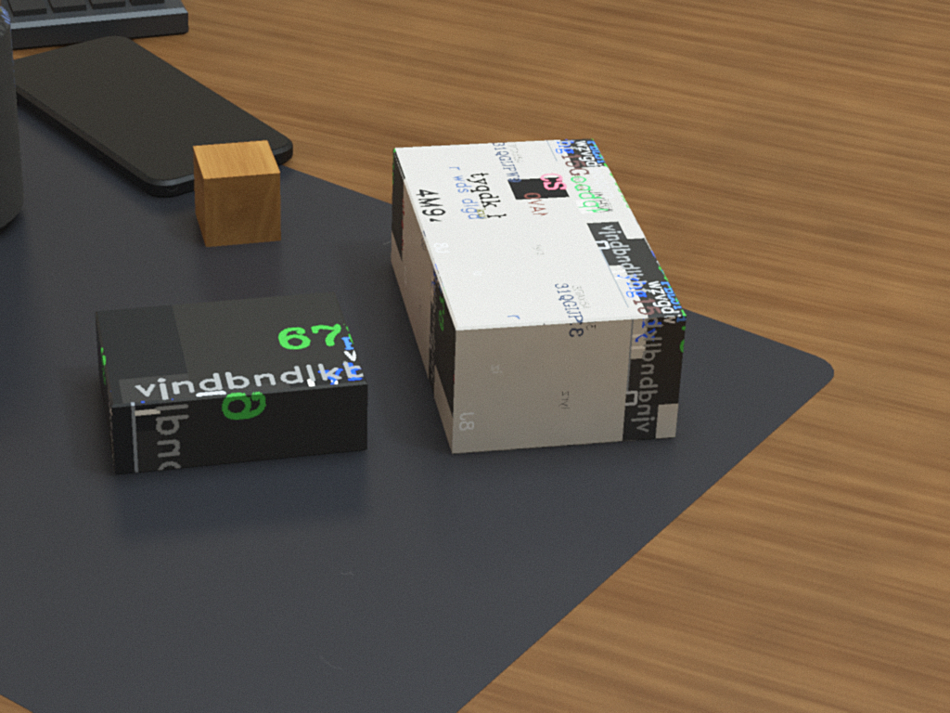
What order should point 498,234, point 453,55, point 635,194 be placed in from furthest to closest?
point 453,55, point 635,194, point 498,234

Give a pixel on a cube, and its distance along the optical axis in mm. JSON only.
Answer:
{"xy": [237, 193], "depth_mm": 891}

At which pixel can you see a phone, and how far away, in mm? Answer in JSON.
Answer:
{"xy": [135, 111], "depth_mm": 989}

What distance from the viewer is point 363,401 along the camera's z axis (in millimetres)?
764

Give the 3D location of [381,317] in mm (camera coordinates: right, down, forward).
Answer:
(-36, -15, 855)

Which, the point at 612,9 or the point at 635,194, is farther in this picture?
the point at 612,9

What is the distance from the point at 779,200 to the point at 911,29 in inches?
8.53

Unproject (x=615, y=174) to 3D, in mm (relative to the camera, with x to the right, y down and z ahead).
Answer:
(61, -79, 970)

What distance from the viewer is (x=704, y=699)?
665 millimetres

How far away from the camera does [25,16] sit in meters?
1.06

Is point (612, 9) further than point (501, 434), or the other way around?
point (612, 9)

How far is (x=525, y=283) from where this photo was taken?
77.6 cm

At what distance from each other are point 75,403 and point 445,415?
5.24 inches

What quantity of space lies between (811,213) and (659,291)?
19.0 cm

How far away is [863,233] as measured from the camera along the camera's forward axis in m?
0.93

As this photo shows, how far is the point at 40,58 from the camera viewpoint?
40.81 inches

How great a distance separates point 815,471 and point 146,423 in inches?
9.10

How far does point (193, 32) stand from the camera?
109.0 centimetres

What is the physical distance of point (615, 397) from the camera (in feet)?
2.54
